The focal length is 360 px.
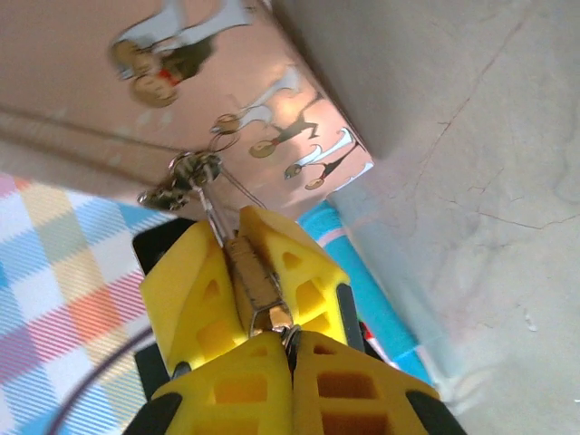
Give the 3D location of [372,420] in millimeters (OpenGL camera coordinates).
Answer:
(14, -34, -59)

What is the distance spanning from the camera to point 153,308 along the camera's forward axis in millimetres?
102

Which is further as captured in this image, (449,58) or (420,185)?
(420,185)

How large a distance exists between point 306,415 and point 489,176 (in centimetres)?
11.7

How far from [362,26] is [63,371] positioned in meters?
0.817

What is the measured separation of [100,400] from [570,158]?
836 millimetres

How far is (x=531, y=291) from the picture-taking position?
0.462 feet

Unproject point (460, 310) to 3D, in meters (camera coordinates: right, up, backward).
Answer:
(0.105, -0.055, -0.212)

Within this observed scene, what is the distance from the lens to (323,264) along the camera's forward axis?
10.6 centimetres

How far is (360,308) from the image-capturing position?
1.172ft

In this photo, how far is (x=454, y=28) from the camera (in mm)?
116

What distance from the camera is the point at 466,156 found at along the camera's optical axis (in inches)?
5.54

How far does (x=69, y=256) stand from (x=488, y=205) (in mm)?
791

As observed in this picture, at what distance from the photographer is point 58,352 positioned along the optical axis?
27.76 inches

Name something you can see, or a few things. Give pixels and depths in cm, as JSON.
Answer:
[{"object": "brass padlock", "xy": [258, 272], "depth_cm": 9.5}, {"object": "small dark key", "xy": [288, 328], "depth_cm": 9.1}]

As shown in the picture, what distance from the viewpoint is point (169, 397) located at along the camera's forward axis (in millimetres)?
62

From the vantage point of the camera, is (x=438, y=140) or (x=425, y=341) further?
(x=425, y=341)

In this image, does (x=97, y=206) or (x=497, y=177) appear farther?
(x=97, y=206)
